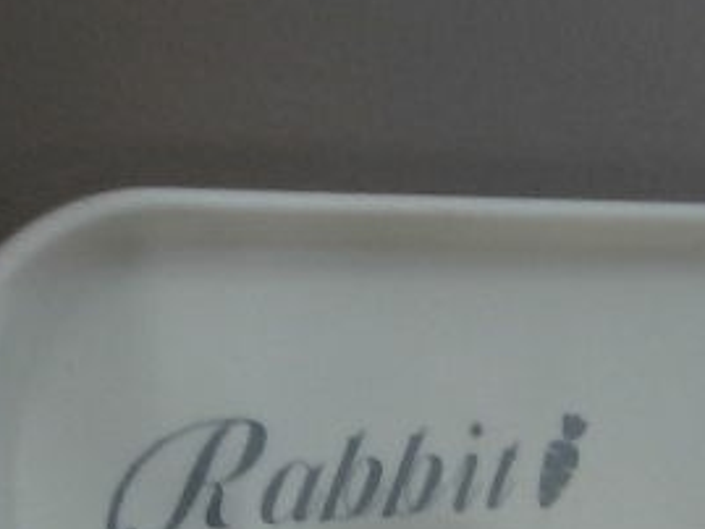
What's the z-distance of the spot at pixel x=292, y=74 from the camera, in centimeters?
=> 20.8 centimeters
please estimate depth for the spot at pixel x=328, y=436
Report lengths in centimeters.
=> 20.8 centimeters
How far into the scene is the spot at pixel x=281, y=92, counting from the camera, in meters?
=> 0.207 meters
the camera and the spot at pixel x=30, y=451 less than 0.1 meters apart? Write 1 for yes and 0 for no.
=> 0
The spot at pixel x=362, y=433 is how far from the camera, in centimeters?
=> 21.1 centimeters
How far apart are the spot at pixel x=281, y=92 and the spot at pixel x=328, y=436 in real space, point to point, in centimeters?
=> 5.9 centimeters
